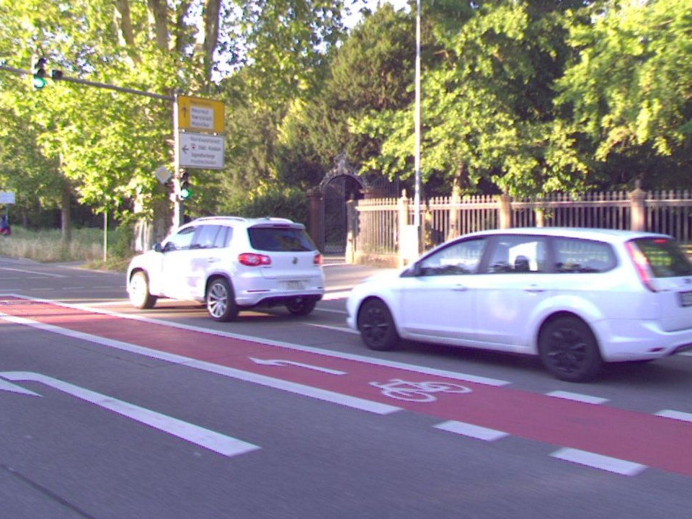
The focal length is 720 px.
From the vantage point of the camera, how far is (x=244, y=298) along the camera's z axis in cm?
1126

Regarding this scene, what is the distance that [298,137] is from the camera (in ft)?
146

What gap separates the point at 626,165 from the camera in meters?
37.6

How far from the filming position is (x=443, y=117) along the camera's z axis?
21597mm

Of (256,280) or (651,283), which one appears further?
(256,280)

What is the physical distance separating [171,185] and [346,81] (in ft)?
67.0

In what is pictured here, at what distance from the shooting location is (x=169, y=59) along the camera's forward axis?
78.2ft

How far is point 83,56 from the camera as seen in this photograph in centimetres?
3476

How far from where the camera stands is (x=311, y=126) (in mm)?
45271

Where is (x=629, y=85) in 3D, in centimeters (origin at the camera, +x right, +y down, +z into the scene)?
(639, -379, 1549)

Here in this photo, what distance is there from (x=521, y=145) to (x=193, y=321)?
12468mm

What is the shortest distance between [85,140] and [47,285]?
7.03m

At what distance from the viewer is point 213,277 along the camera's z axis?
11765 millimetres

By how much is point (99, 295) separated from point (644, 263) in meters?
13.2

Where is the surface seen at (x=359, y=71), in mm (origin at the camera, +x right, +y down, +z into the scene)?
(832, -11032, 42950)

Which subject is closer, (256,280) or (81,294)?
(256,280)

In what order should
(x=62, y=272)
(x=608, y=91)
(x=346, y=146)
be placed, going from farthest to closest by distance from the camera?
(x=346, y=146), (x=62, y=272), (x=608, y=91)

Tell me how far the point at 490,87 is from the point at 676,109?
5887 mm

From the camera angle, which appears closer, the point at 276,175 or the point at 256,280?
the point at 256,280

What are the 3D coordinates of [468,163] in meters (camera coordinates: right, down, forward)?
(3.63, -2.73, 20.89)

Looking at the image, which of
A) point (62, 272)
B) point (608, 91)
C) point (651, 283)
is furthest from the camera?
point (62, 272)

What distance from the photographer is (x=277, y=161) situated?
4696 cm

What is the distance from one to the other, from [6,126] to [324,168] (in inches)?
683
